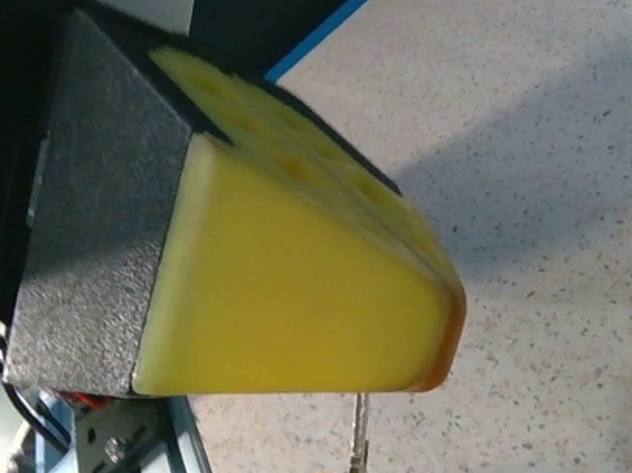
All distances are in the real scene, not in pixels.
Next, the distance between the spot at pixel 255,61 and the spot at pixel 604,467.
Answer:
Around 61.9 cm, point to point.
farther from camera: the spot at pixel 255,61 or the spot at pixel 404,143?
Answer:
The spot at pixel 255,61.
which one is more distant the spot at pixel 50,363 or the spot at pixel 604,467
Answer:
The spot at pixel 604,467 is deeper.
Work out how far the spot at pixel 39,416 is from the spot at pixel 376,124.
Answer:
About 34.5 cm apart.
Which is closer to the camera if you compare the spot at pixel 160,379 and the spot at pixel 376,124?
Answer:
The spot at pixel 160,379 is closest.
Distance of the spot at pixel 39,416 from camera < 60 cm?
Answer:
yes
Kindly provide the distance between the spot at pixel 404,143 and the spot at pixel 50,363.
Answer:
About 37.1 cm.
